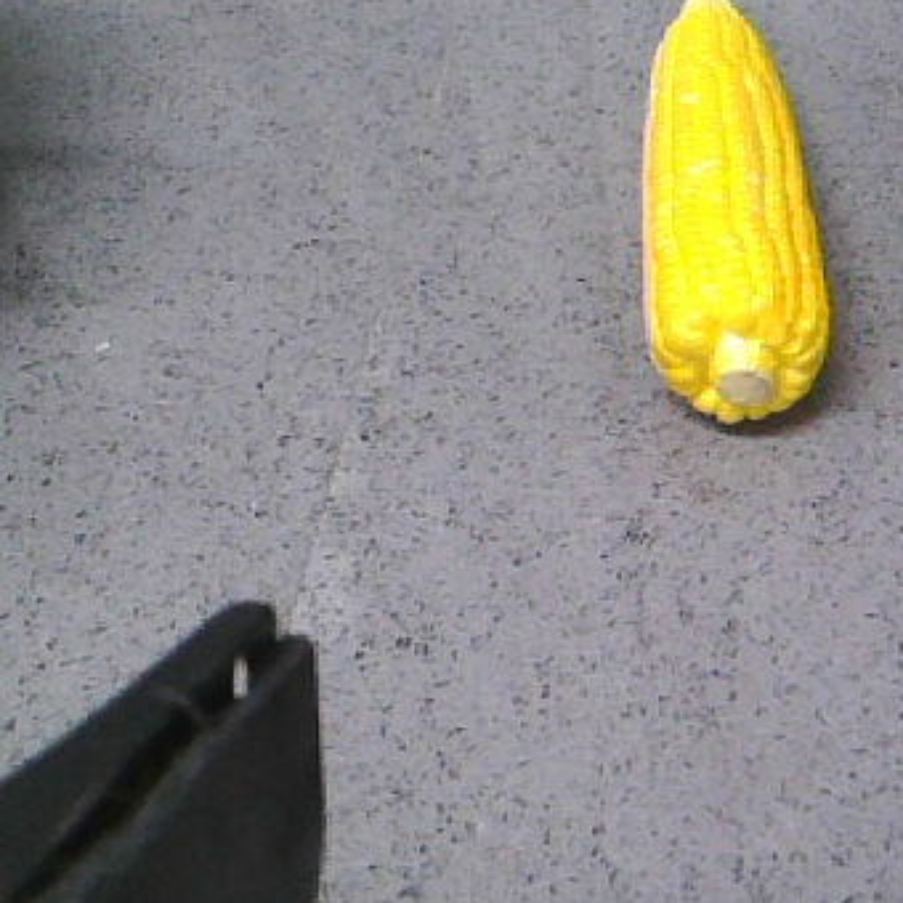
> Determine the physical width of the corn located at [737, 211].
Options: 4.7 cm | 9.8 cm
4.7 cm
